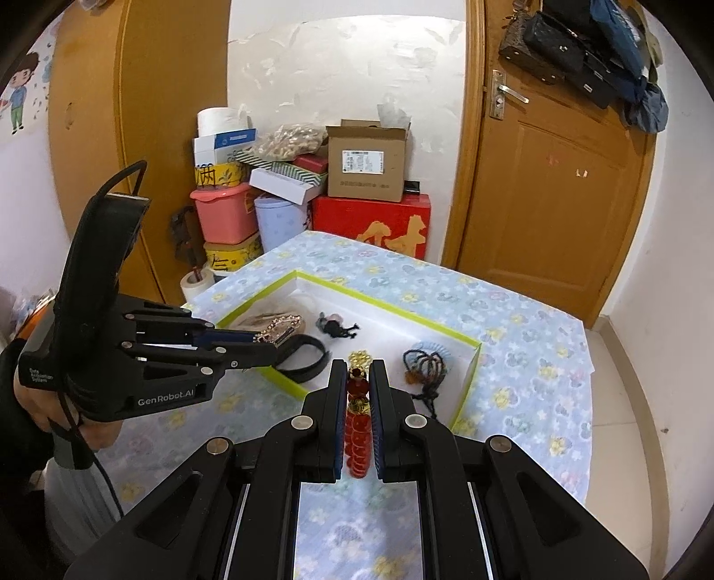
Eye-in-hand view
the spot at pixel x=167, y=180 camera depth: 704 millimetres
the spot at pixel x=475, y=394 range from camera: 268 millimetres
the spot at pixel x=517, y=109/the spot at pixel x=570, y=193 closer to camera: the spot at pixel x=517, y=109
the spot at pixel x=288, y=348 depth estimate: 300 millimetres
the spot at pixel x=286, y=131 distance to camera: 708 millimetres
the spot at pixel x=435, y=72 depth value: 669 millimetres
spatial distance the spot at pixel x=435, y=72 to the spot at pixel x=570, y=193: 664 millimetres
